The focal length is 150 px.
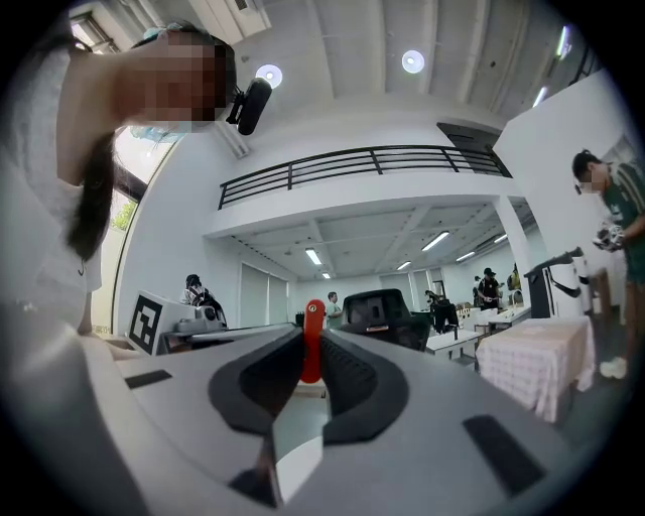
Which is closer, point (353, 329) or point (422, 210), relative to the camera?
point (353, 329)

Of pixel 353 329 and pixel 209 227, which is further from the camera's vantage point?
pixel 209 227

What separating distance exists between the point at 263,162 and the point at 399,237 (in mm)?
3561

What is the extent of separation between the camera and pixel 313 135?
109.86 inches

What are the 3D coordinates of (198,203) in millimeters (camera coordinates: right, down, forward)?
(-2129, -980, 2253)

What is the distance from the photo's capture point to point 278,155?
9.189 ft

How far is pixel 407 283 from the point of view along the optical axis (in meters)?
5.10

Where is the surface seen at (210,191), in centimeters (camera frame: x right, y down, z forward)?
(-209.4, -129.1, 251.4)

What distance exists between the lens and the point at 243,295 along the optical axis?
3.41 meters

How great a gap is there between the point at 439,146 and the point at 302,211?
311.6cm

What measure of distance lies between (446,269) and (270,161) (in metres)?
6.71

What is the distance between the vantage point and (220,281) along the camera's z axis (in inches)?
107.21

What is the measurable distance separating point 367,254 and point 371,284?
1298mm

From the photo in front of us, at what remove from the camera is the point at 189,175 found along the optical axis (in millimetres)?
2019

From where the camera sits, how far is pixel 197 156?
6.904 feet

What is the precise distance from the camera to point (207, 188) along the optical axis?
7.967 ft

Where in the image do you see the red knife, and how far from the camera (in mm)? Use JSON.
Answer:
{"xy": [313, 342], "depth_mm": 104}

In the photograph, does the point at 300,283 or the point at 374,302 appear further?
the point at 300,283
